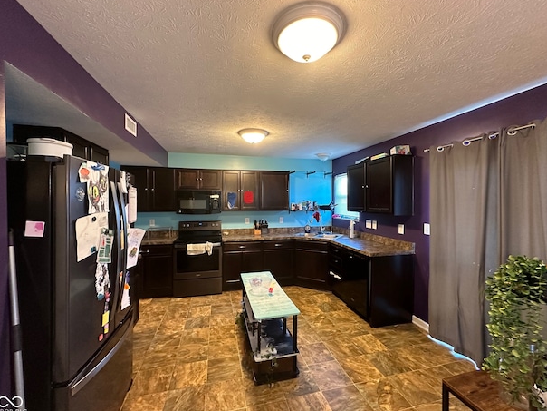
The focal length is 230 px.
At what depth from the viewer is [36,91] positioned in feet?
4.12

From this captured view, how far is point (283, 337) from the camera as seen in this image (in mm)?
2348

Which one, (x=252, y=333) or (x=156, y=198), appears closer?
(x=252, y=333)

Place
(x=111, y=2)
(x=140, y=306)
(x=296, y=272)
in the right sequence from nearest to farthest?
1. (x=111, y=2)
2. (x=140, y=306)
3. (x=296, y=272)

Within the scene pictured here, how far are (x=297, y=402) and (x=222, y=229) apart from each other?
3229mm

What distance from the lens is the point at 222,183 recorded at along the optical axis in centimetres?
443

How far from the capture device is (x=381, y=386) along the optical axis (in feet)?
6.55

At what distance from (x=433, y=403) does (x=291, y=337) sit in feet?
3.98

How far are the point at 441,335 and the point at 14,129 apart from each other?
4370mm

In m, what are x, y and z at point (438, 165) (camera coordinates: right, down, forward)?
(1.84, -0.44, 2.61)

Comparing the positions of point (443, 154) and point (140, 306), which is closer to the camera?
point (443, 154)

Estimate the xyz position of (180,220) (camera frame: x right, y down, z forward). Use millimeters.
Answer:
(-1760, 278, 4453)

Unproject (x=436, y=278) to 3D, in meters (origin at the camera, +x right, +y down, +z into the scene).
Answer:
(1.84, 0.82, 2.64)

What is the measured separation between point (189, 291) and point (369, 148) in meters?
3.84

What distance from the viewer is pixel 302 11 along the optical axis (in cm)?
108

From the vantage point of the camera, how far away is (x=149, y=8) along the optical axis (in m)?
1.08

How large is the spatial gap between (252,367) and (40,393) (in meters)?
1.57

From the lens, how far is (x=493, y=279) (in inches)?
49.7

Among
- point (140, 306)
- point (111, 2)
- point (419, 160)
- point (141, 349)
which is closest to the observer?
point (111, 2)

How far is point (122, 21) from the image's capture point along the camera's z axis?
1.16 meters

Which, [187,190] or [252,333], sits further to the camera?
[187,190]

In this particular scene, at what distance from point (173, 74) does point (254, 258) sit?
10.6 feet

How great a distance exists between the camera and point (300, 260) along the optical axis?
436 cm
